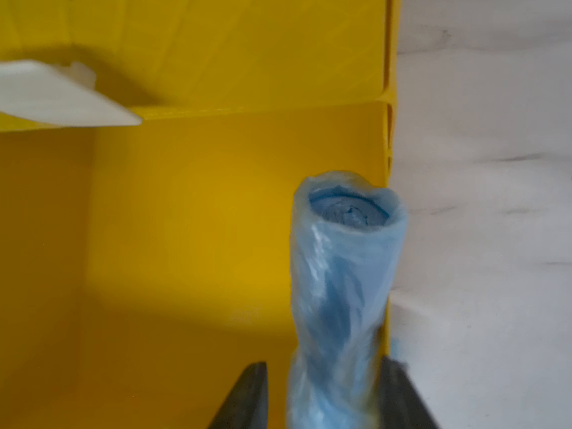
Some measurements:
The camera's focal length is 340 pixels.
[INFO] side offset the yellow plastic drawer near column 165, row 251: 95 mm left.
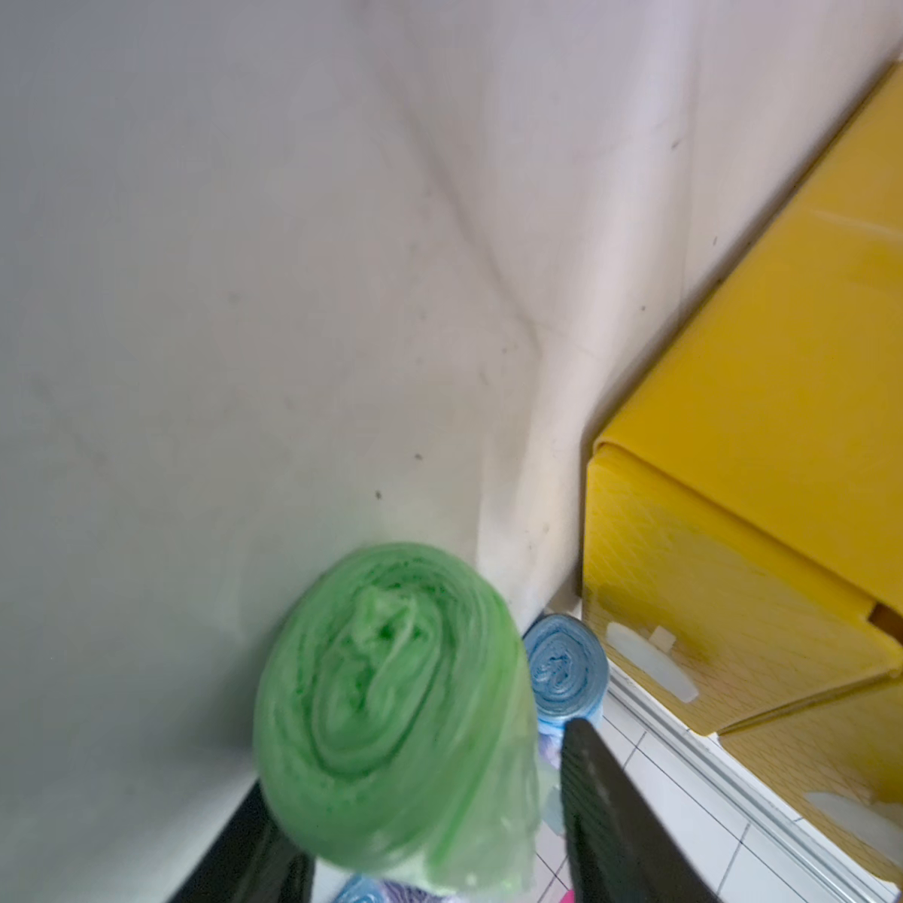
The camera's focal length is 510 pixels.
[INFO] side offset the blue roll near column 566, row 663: 53 mm right.
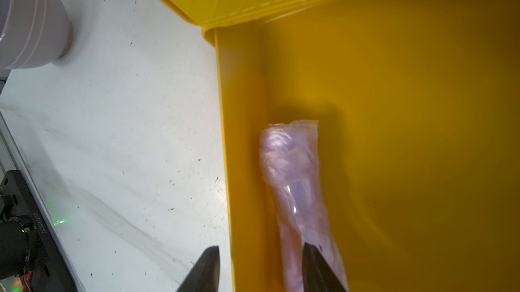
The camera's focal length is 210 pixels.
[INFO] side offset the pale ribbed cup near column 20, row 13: 252 mm left.
